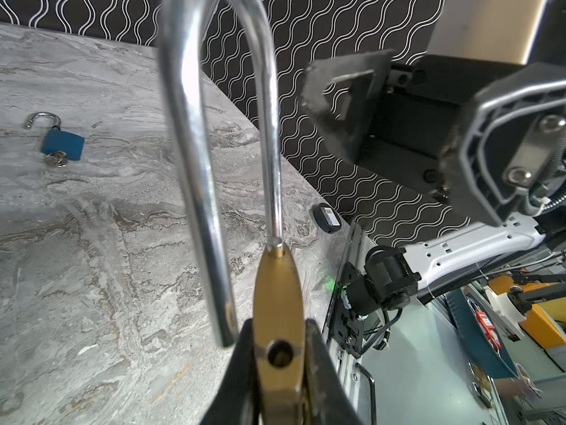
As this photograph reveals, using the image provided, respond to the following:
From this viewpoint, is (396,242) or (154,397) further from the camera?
(396,242)

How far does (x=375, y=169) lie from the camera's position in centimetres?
15.8

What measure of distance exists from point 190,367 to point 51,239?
20.0 centimetres

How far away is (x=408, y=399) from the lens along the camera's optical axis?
461mm

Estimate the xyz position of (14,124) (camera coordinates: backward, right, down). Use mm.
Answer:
(-298, -344, -105)

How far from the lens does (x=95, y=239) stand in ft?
0.94

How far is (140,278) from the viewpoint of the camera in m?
0.29

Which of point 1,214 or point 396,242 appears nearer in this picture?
point 1,214

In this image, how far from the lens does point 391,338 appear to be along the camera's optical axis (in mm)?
532

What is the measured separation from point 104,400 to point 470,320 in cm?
89.3

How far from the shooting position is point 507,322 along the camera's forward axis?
1.01 meters

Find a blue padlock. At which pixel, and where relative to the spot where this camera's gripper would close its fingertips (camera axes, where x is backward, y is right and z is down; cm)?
(60, 142), offset (-21.3, -29.4, -13.3)

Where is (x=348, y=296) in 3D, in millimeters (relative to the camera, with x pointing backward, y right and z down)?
(-482, 130, 155)

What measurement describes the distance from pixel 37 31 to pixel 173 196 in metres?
0.36

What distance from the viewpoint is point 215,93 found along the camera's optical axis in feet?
2.20

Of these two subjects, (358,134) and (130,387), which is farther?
(130,387)

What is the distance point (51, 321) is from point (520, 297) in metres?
1.48

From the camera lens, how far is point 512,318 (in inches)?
40.58
